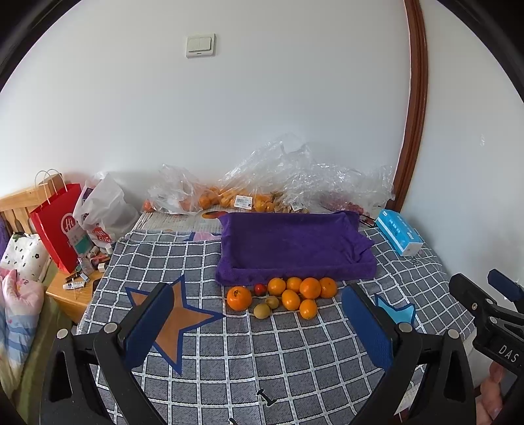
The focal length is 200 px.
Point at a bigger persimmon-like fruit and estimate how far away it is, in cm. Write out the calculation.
Location: (239, 298)
Opposite edges: (226, 297), (252, 300)
Apparent size = sqrt((252 - 226)**2 + (300 - 297)**2) = 26 px
Physical size ~ 4.3 cm
Depth = focal length * physical size / apparent size = 200 * 4.3 / 26 = 33.1 cm
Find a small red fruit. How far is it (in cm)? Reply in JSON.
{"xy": [260, 288], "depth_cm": 35.1}
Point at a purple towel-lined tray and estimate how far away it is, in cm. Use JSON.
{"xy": [291, 245], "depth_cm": 47.7}
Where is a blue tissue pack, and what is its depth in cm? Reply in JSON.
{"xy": [398, 232], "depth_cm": 46.9}
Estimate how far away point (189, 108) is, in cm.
51.1
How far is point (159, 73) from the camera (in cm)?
42.8
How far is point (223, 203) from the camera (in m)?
0.607
